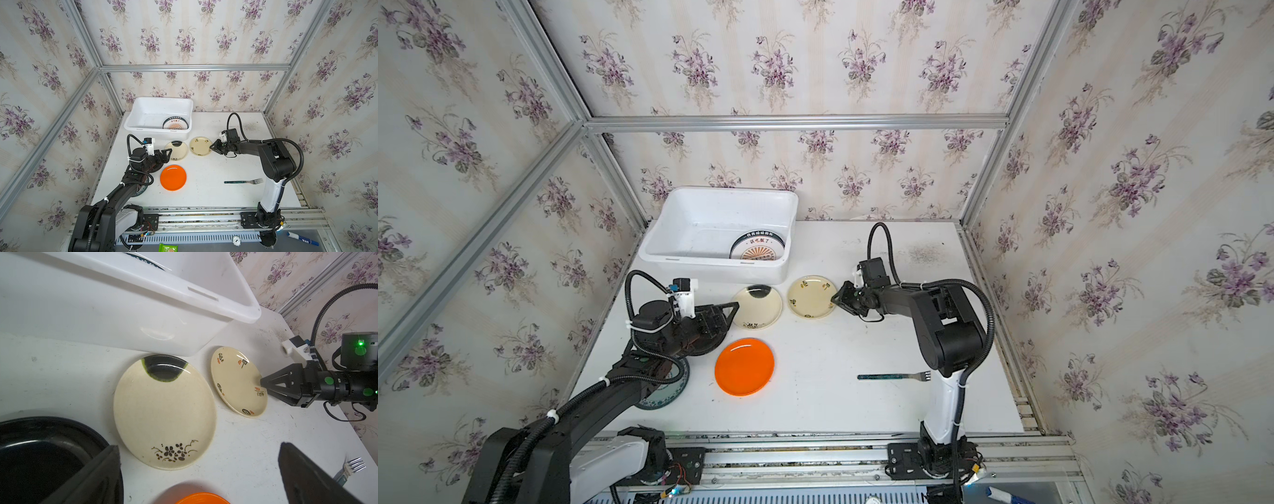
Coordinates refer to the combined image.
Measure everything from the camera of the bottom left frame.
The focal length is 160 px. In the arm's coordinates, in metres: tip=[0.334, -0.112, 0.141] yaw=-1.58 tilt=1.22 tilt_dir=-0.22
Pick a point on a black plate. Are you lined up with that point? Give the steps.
Black plate: at (20, 450)
Going straight down, the gripper lands at: (140, 480)
Error right in the picture ≈ -0.108 m
Error up in the picture ≈ 0.014 m
Picture right, in the arm's axes = (cos(yaw), sin(yaw)) = (cos(-1.58), sin(-1.58)) = (-0.009, -1.000)
Picture up, in the arm's axes = (-sin(yaw), cos(yaw)) = (1.000, -0.009)
Move = error right * picture right + error up * picture up = -0.108 * (-0.009, -1.000) + 0.014 * (1.000, -0.009) = (0.015, 0.108) m
New position = tip + move = (0.334, -0.112) + (0.015, 0.108) = (0.349, -0.004) m
Distance to move = sqrt(0.015^2 + 0.108^2) = 0.109 m
Lined up (within 0.02 m)? 0.109 >= 0.02, so no
